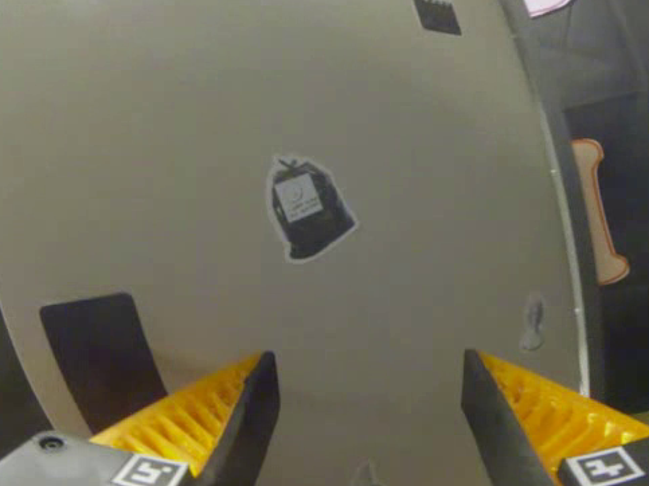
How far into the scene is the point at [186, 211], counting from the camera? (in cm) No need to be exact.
15 cm.
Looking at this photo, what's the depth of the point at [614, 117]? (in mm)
588 mm.
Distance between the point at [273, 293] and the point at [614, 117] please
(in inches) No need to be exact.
27 in.
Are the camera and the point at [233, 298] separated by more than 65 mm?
Yes.
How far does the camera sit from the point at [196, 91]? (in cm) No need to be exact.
15 cm.
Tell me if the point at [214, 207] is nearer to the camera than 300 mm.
Yes.
